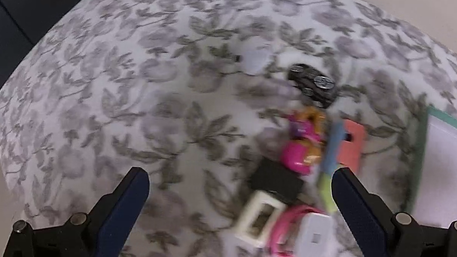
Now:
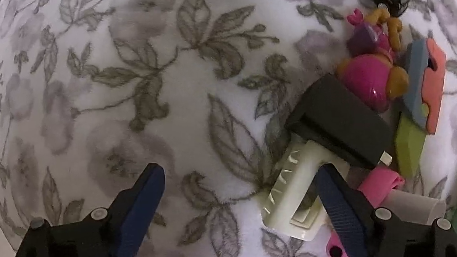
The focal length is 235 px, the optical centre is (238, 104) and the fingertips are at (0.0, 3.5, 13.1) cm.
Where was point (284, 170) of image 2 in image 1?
[245, 208]
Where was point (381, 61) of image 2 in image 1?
[302, 143]
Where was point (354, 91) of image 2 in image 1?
[283, 164]
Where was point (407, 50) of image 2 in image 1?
[330, 131]
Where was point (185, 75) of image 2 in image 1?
[191, 158]
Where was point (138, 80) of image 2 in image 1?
[163, 160]
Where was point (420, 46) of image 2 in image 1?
[339, 126]
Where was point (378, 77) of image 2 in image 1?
[298, 154]
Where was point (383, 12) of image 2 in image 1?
[311, 109]
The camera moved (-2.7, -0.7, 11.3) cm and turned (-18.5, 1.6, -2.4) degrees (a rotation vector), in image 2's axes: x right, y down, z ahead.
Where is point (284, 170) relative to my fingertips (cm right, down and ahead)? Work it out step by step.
Match in image 1: (245, 208)
Lens distortion: small
With the camera's turn undone = (245, 208) rotated by (18.5, -1.6, 2.4) degrees = (236, 126)
Shift in x = 236 - 284 = -48 px
Pixels from centre = 236 - 238 = -2 px
Depth = (focal length * move right - pixels from centre * move ahead) / shift = (235 * (-2.7) - (-2) * 11.3) / (-48) = (-634.5 - (-22.6)) / (-48) = -611.9 / (-48) = 12.7 cm
Right of the camera = (x - centre x) * depth / focal length = (284 - 238) * 12.7 / 235 = 2.5 cm
Down from the camera = (y - centre y) * depth / focal length = (170 - 104) * 12.7 / 235 = 3.6 cm
Offset = (right, down, depth) - fingertips = (2.5, 3.6, 12.7) - (0.0, 3.5, 13.1) = (2.5, 0.1, -0.4) cm
If I closed now, would that point be between the fingertips? maybe
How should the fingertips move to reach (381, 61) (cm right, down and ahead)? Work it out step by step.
Match in image 1: (302, 143)
Lens distortion: too large to triangulate
Estimated depth ~ 11.7 cm
Right of the camera ~ 8.3 cm
Down from the camera ~ -2.5 cm
Offset = (right, down, depth) - fingertips = (8.3, -2.5, 11.7) - (0.0, 3.5, 13.1) = (8.3, -6.0, -1.4) cm
If I closed now, would that point be between the fingertips? no
